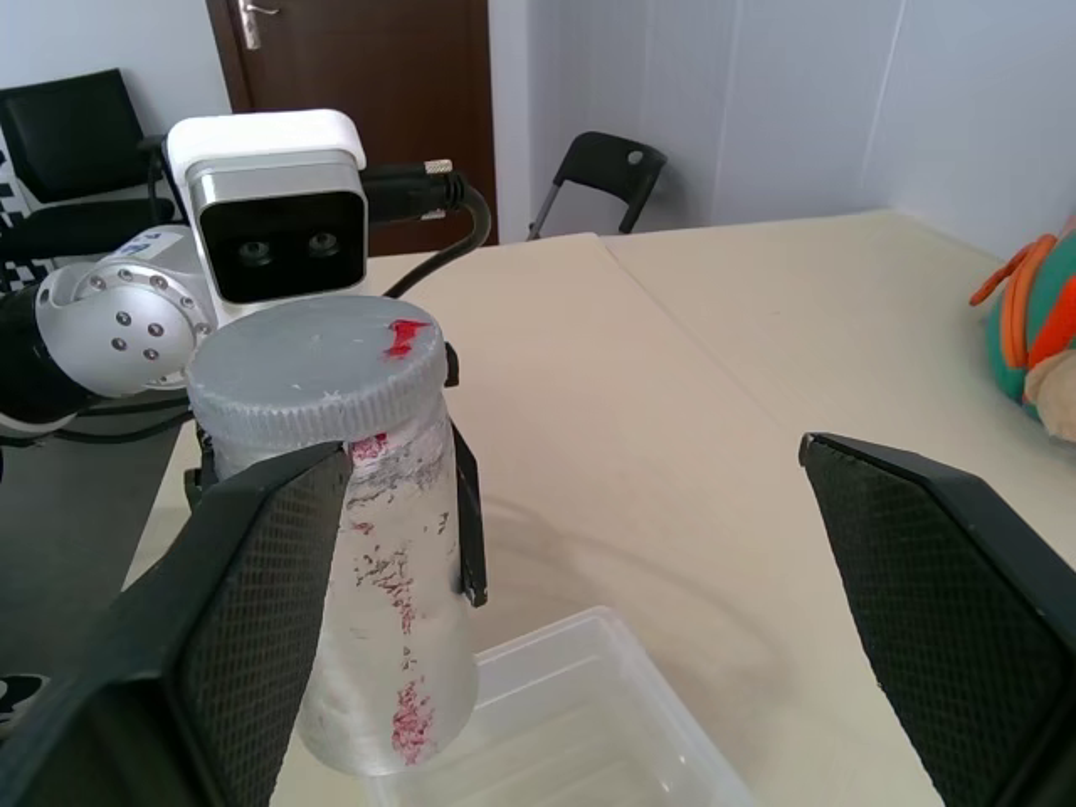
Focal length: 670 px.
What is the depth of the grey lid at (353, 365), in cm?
13.5
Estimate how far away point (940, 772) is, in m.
0.070
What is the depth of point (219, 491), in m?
0.077
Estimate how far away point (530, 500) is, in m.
0.389
